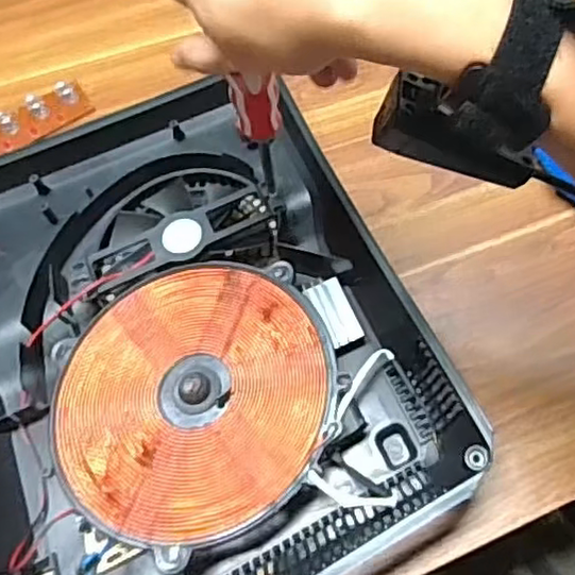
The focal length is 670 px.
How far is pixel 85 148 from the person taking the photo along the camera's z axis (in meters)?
0.527

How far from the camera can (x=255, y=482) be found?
1.301ft

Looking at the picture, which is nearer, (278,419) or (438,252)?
(278,419)

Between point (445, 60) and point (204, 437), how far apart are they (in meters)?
0.267

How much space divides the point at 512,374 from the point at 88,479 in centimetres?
25.9

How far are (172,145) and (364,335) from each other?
8.25 inches

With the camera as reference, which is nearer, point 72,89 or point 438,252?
point 438,252

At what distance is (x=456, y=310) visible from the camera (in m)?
0.464

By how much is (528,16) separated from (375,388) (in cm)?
27.8

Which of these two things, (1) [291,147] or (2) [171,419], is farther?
(1) [291,147]

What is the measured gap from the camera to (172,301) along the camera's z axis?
446 mm

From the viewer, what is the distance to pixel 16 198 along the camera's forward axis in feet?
1.685

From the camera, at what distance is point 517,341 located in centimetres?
45.4

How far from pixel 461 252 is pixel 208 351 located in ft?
0.629

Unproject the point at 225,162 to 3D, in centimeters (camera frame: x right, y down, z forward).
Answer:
(-4.4, -9.4, 50.6)

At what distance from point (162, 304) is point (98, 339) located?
0.040 meters

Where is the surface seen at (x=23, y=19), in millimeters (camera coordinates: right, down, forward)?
(-241, -251, 641)

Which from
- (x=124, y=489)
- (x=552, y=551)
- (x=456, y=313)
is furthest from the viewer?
(x=552, y=551)

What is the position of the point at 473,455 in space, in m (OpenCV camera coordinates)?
(0.106, 0.092, 0.386)

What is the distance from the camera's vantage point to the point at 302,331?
423mm

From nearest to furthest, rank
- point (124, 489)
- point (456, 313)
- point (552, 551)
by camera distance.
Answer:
1. point (124, 489)
2. point (456, 313)
3. point (552, 551)

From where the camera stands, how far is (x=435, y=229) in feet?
1.632

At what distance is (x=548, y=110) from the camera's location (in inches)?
8.63
